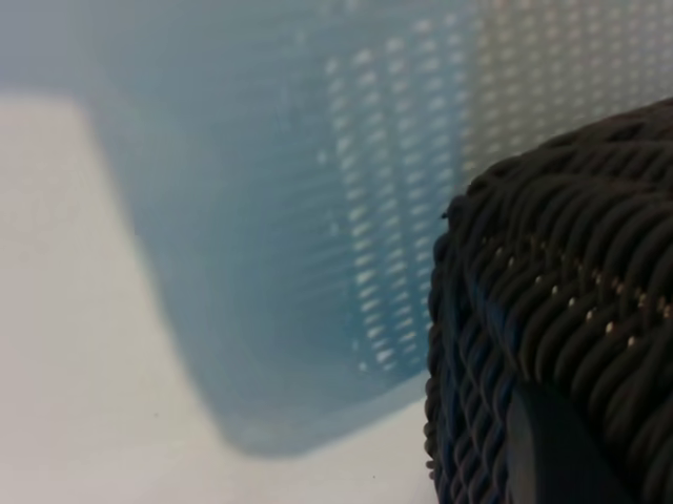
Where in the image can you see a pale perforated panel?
[347, 210]

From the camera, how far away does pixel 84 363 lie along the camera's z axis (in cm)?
16.2

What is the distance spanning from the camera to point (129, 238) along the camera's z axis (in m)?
0.154

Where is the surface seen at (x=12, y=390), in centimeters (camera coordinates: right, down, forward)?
(-9.3, 4.3, 15.4)

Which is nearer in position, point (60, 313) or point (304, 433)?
point (60, 313)

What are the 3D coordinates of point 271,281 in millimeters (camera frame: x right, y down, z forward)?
(-24, 15, 184)

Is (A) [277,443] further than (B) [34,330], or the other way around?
(A) [277,443]

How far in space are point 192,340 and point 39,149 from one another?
75 mm

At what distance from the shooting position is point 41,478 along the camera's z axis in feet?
0.552

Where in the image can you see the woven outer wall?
[568, 273]

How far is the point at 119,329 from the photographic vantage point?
0.535 ft

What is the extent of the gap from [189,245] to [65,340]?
1.71 inches

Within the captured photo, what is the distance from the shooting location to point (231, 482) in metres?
0.212

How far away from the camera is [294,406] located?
8.38 inches

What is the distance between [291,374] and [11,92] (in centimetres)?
12.9

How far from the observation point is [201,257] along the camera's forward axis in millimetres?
167

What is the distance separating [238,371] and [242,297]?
0.096 ft

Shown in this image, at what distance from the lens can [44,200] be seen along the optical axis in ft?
0.456
